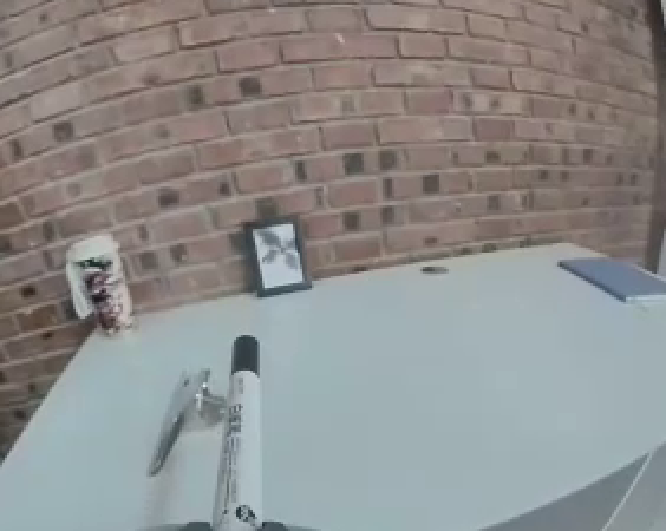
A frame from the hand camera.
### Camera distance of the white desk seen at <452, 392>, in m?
Approx. 0.374 m

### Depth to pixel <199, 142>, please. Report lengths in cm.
Approx. 64.8 cm

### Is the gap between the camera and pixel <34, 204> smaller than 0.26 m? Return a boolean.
False

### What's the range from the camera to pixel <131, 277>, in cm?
Approx. 65.3 cm

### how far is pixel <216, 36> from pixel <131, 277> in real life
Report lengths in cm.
Approx. 49.9 cm

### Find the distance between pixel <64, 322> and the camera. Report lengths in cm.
Approx. 61.7 cm

